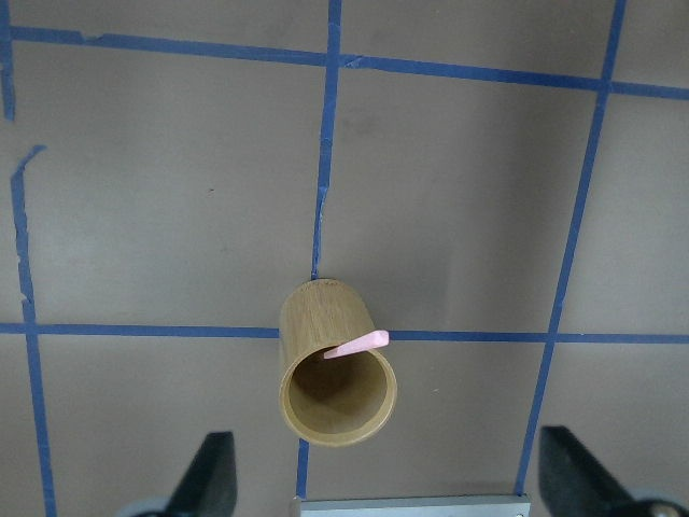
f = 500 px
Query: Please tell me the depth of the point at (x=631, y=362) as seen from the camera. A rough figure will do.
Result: 515 millimeters
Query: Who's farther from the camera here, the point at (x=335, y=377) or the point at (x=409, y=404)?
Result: the point at (x=409, y=404)
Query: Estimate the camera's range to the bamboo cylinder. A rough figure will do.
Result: 431 millimeters
